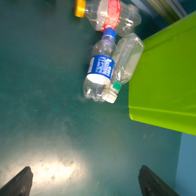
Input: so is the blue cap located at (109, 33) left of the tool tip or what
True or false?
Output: False
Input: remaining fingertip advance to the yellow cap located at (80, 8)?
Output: I'd say 9.0in.
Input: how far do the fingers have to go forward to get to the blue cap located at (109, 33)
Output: Approx. 8.9in.
